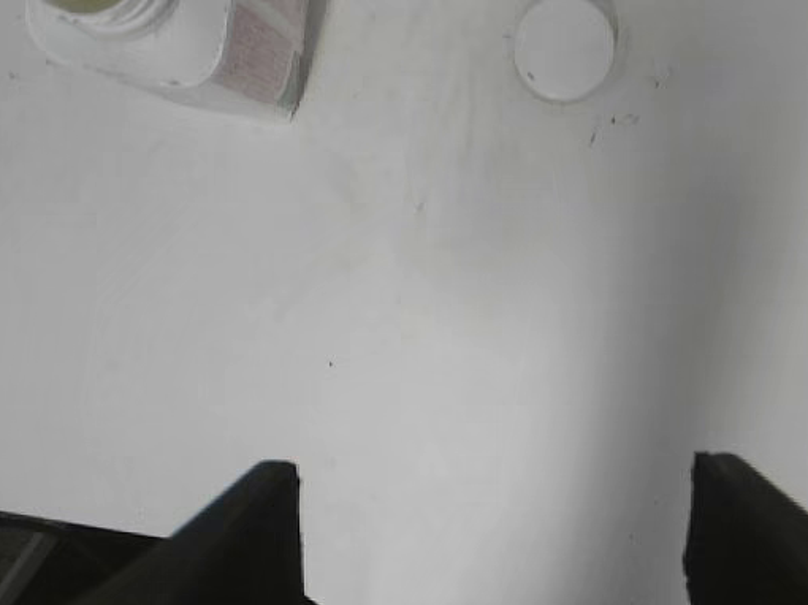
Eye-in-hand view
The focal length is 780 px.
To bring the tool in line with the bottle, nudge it left.
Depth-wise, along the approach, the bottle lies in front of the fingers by 14.0 centimetres.
